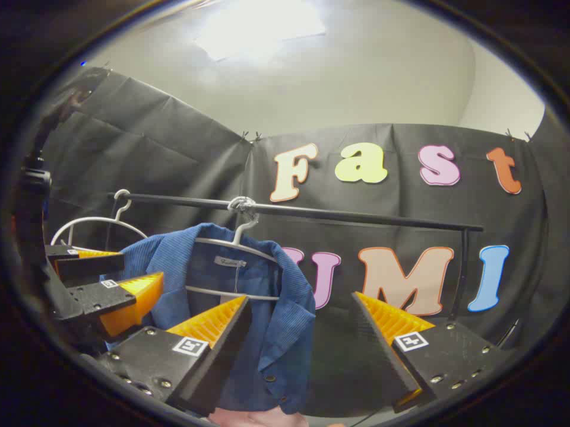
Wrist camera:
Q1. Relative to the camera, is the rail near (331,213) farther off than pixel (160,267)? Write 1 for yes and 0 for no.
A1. 1

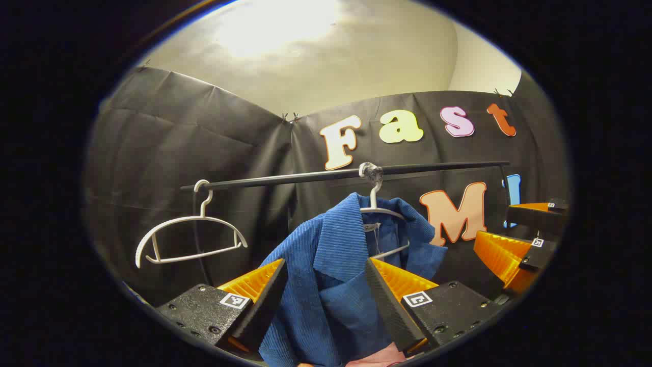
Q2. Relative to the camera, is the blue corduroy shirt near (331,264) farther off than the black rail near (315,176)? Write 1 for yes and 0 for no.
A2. 0

